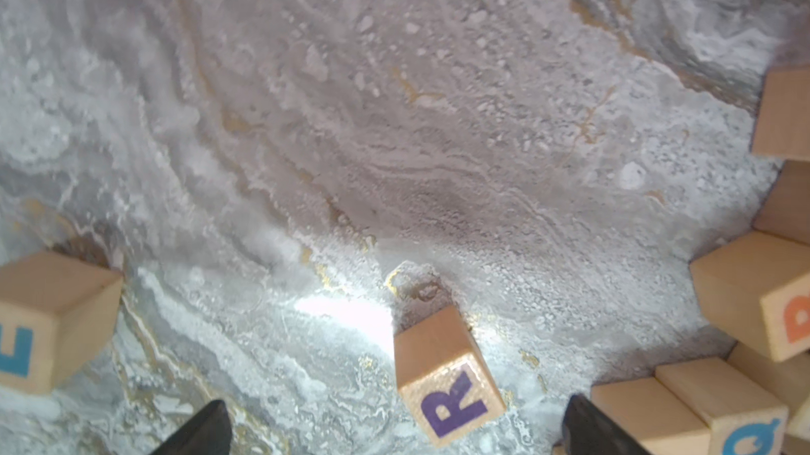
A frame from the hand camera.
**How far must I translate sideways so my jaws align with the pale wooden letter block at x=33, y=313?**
Left 0.110 metres.

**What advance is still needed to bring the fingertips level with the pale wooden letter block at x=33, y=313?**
0.017 metres.

